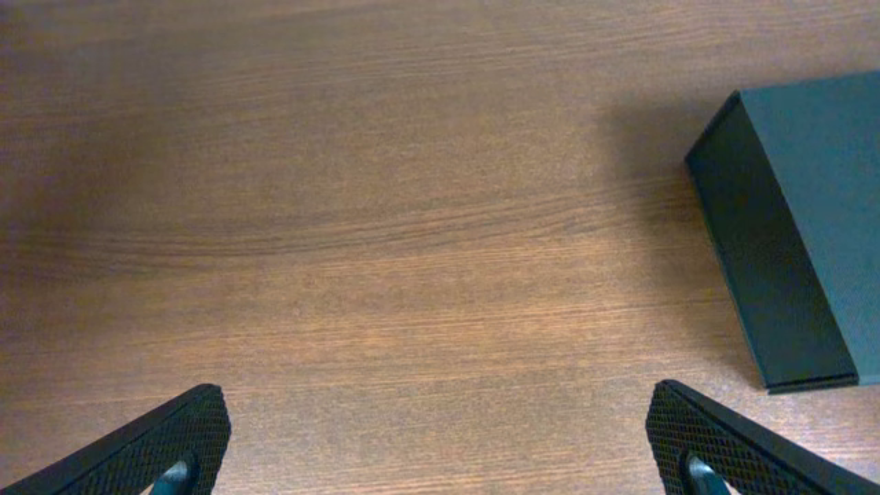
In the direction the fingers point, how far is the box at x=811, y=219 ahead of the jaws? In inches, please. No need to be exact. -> 6 inches
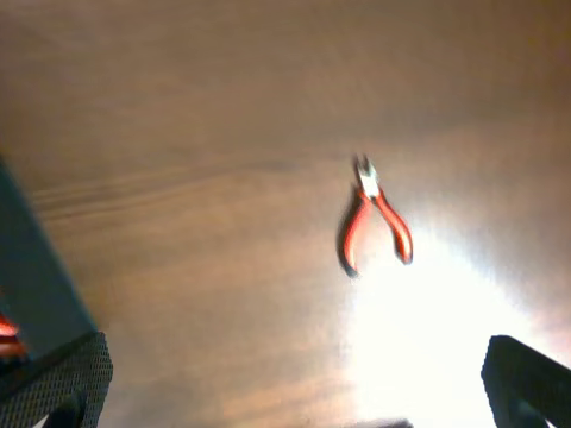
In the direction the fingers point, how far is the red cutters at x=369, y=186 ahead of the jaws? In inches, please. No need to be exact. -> 11 inches
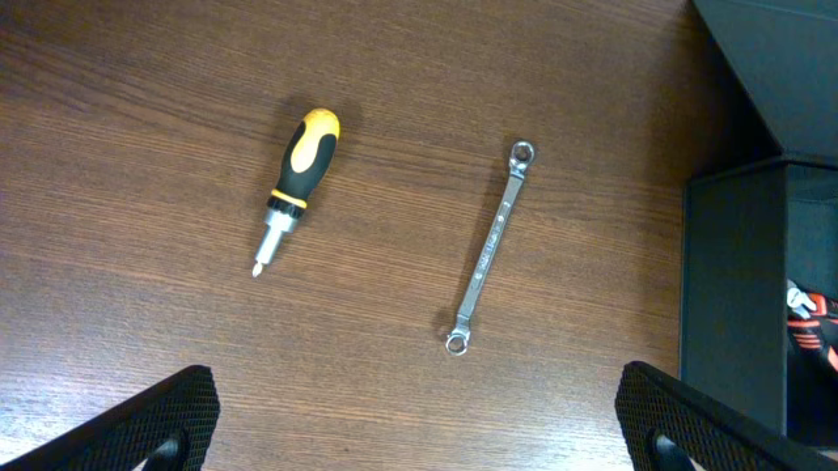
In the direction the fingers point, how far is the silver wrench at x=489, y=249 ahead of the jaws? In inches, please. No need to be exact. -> 8 inches
